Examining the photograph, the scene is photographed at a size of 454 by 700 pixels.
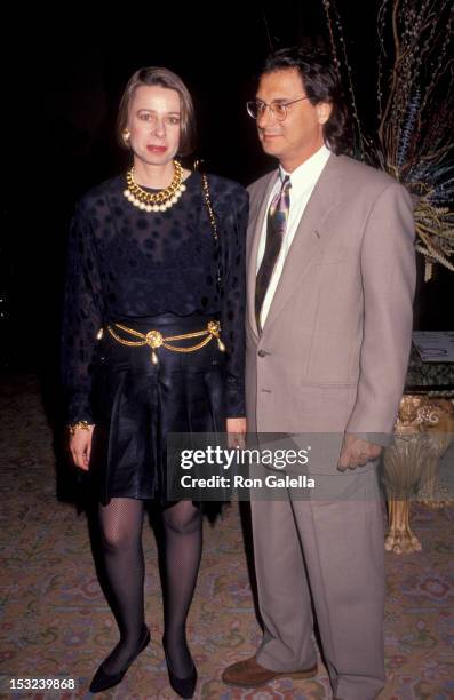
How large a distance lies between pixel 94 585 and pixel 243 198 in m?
2.00

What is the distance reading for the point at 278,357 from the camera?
2.06 metres

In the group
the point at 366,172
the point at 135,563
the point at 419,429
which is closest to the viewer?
the point at 366,172

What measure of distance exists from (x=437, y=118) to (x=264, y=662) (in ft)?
8.46

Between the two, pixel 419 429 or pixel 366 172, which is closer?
pixel 366 172

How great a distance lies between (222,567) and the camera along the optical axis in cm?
332

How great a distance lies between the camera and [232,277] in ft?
7.25

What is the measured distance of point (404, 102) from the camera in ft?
10.0

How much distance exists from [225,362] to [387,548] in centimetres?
168

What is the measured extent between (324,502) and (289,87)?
1.28m

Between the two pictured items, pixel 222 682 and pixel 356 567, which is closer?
pixel 356 567

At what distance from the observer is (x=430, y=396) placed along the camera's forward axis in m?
3.72

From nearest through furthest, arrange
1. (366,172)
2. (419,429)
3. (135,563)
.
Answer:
(366,172)
(135,563)
(419,429)

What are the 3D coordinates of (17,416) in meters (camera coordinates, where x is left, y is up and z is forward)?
(1.76, -0.56, 5.62)

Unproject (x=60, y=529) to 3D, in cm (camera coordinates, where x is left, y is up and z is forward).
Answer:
(94, -101, 378)

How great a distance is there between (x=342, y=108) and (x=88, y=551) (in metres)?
2.53

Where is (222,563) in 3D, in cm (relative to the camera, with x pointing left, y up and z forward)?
(2, -107, 336)

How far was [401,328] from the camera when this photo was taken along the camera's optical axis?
1.92 metres

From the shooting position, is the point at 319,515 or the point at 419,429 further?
the point at 419,429

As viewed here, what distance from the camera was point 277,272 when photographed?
207 cm

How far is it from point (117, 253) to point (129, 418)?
0.54 m

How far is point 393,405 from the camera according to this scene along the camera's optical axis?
1.96 metres

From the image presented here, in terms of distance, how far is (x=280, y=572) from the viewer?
2.37 metres
